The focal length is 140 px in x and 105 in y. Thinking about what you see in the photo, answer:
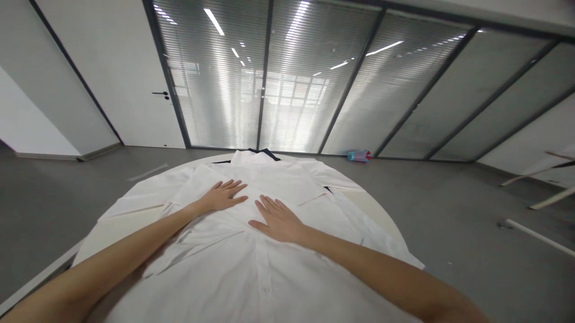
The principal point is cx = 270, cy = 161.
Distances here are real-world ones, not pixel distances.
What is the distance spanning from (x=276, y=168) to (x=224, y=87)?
3573 millimetres

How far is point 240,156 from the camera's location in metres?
0.636

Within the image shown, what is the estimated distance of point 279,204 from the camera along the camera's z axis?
419 millimetres

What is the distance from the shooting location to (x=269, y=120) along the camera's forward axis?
14.734 ft

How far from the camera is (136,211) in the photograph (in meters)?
0.370

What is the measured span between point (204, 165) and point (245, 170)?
0.173m

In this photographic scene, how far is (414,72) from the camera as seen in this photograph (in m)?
1.966

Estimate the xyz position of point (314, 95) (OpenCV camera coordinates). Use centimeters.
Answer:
(175.4, -353.6, 572.8)

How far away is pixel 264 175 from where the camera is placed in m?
0.562

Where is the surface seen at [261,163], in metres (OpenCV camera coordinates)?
(-0.041, 0.010, 0.636)

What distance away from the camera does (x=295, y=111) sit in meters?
6.033

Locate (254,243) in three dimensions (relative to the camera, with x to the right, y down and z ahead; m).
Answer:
(-0.036, 0.241, 0.316)

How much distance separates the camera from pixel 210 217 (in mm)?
371

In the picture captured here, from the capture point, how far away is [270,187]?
0.492m

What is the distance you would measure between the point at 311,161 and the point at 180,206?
0.563 meters
